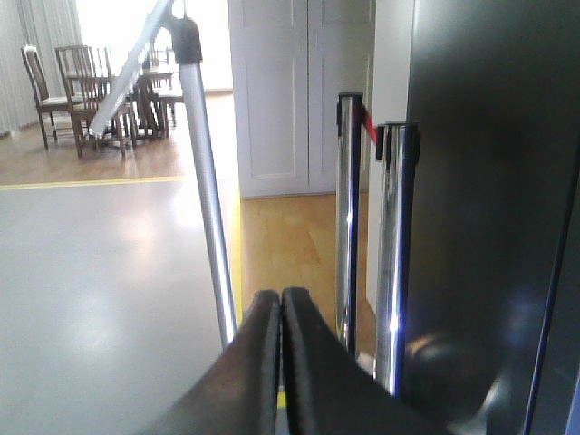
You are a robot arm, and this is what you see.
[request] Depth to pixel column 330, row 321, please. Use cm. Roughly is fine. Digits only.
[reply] 158
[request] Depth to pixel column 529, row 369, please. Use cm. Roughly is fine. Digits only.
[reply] 68
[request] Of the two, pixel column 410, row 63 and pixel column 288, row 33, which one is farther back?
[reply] pixel column 288, row 33
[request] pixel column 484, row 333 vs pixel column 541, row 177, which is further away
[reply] pixel column 484, row 333
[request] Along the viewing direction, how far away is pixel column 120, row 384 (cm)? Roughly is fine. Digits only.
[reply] 147
